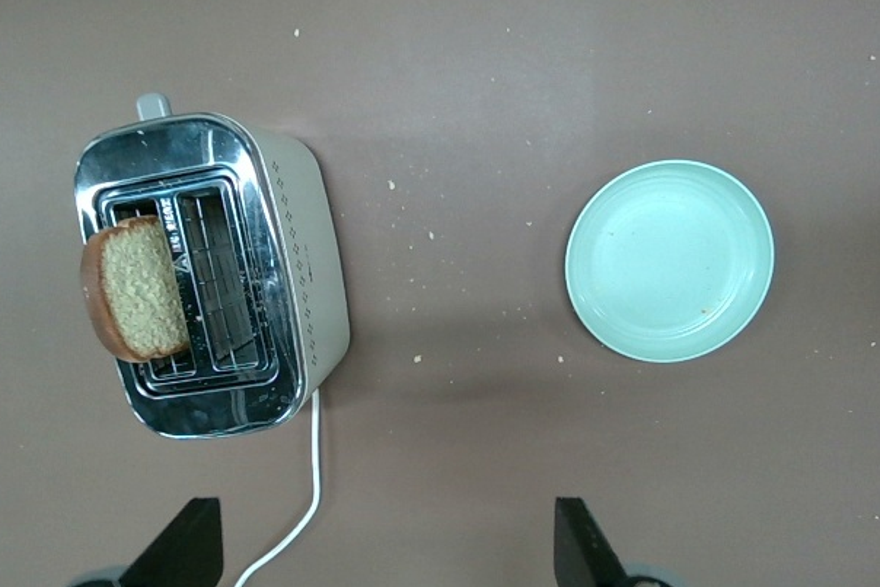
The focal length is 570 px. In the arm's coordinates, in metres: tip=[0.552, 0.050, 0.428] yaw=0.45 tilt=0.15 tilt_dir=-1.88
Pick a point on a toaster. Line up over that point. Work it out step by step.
Toaster: at (306, 276)
Spot straight below the gripper: (459, 273)
Offset right in the image ≈ -0.119 m
Offset up in the image ≈ 0.021 m
Image right, in the arm's axes = (cos(yaw), sin(yaw)) = (cos(0.45), sin(0.45)) = (0.900, 0.435)
Image up, in the arm's axes = (-sin(yaw), cos(yaw)) = (-0.435, 0.900)
Move = offset right × image right + offset up × image up = -0.119 × (0.900, 0.435) + 0.021 × (-0.435, 0.900) = (-0.116, -0.033) m
New position = tip + move = (0.552, 0.050) + (-0.116, -0.033) = (0.436, 0.017) m
Distance to move = √((-0.116)² + (-0.033)²) = 0.121 m
Lined up to begin with (within 0.02 m)? 0.121 ≥ 0.02, so no
